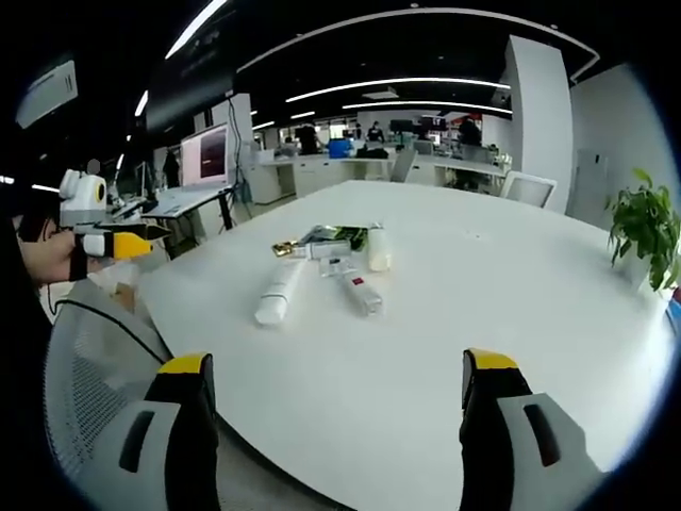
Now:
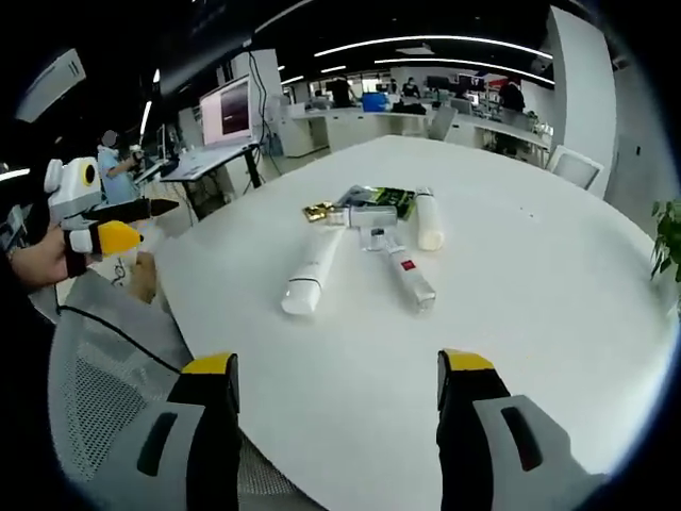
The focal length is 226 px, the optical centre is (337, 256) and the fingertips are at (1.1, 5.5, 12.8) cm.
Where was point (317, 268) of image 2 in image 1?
[284, 287]
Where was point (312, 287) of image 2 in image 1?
[280, 302]
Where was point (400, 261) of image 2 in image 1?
[351, 279]
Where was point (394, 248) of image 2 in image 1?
[347, 270]
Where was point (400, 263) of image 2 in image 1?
[351, 280]
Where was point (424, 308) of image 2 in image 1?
[372, 311]
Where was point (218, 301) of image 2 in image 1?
[199, 317]
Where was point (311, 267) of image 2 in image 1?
[279, 287]
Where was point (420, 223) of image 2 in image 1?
[371, 249]
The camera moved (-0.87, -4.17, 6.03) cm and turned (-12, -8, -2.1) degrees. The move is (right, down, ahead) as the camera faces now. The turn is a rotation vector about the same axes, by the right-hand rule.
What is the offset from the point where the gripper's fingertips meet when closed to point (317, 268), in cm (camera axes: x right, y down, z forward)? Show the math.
In image 1: (284, 287)
Lens distortion: small
Corrected for the turn = (284, 287) rotated by (12, 8, 2.1) degrees = (317, 238)
Shift in y = 238 - 268 = -30 px
Pixels from centre = 238 - 256 = -18 px
Depth = (focal length * move down - pixels from centre * move ahead) / shift = (226 * (-4.17) - (-18) * 6.03) / (-30) = (-942.42 - (-108.54)) / (-30) = -833.88 / (-30) = 27.8 cm
Right of the camera = (x - centre x) * depth / focal length = (317 - 337) * 27.8 / 226 = -2.5 cm
Down from the camera = (y - centre y) * depth / focal length = (268 - 256) * 27.8 / 226 = 1.5 cm
Offset = (right, down, depth) - fingertips = (-2.5, 1.5, 27.8) - (1.1, 5.5, 12.8) = (-3.6, -4.0, 15.0) cm
Between the fingers? no
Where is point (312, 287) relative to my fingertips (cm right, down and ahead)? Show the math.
In image 1: (280, 302)
Lens distortion: small
Corrected for the turn = (280, 302) rotated by (12, 8, 2.1) degrees = (313, 252)
Shift in y = 252 - 287 = -35 px
Pixels from centre = 252 - 256 = -4 px
Depth = (focal length * move down - pixels from centre * move ahead) / shift = (226 * (-4.17) - (-4) * 6.03) / (-35) = (-942.42 - (-24.12)) / (-35) = -918.3 / (-35) = 26.2 cm
Right of the camera = (x - centre x) * depth / focal length = (312 - 337) * 26.2 / 226 = -2.9 cm
Down from the camera = (y - centre y) * depth / focal length = (287 - 256) * 26.2 / 226 = 3.6 cm
Offset = (right, down, depth) - fingertips = (-2.9, 3.6, 26.2) - (1.1, 5.5, 12.8) = (-4.0, -1.9, 13.4) cm
Between the fingers? no
